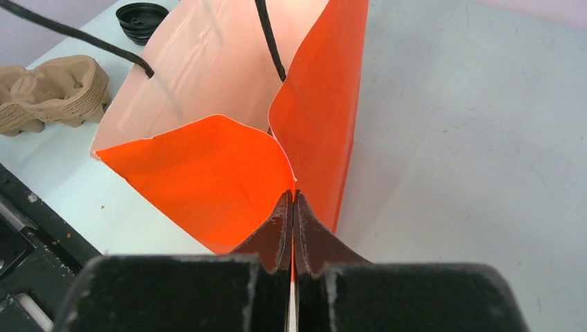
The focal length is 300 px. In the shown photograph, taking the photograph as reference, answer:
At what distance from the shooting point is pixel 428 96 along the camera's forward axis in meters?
0.457

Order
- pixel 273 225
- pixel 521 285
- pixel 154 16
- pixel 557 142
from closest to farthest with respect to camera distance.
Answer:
pixel 273 225
pixel 521 285
pixel 557 142
pixel 154 16

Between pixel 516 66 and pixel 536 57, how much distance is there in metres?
0.041

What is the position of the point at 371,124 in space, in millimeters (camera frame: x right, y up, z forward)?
(111, 61, 441)

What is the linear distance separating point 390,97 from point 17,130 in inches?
24.02

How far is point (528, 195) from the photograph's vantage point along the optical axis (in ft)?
1.214

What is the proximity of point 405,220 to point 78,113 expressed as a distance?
48.3cm

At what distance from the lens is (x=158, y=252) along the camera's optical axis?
37.9 centimetres

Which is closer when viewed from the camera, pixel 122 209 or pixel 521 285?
pixel 521 285

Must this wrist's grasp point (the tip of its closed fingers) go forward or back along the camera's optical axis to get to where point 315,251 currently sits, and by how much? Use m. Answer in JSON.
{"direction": "back", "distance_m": 0.069}

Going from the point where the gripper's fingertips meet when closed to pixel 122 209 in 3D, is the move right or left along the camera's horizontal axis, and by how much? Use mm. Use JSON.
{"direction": "left", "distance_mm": 240}

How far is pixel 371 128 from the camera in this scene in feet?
1.439

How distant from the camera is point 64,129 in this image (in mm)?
493

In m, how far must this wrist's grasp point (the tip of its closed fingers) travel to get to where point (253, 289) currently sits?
0.116

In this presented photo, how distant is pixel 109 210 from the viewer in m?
0.413

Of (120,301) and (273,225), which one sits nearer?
(120,301)

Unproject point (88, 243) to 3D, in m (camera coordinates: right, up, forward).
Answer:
(-0.278, -0.104, 0.396)

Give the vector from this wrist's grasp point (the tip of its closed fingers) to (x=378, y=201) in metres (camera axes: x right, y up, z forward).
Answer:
(0.108, -0.029, 0.234)

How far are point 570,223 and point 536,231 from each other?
42mm

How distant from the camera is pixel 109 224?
0.404m

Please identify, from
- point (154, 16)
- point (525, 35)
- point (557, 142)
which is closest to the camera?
point (557, 142)

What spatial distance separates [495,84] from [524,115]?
0.066 metres

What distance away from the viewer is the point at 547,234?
346 millimetres

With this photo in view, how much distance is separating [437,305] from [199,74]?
284 mm

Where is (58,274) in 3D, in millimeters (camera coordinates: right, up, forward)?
(-301, -138, 374)

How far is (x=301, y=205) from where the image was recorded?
0.122 meters

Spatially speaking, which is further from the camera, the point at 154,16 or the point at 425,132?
the point at 154,16
